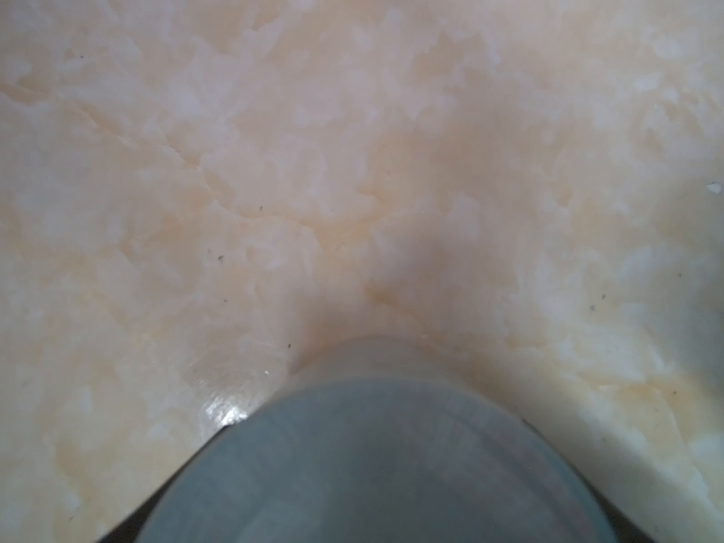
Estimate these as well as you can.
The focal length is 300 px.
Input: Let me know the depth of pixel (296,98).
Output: That's 0.137 m.
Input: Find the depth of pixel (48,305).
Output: It's roughly 0.130 m from the lens.
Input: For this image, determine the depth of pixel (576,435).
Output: Close to 0.128 m.
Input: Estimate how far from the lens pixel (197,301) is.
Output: It's 0.130 m away.
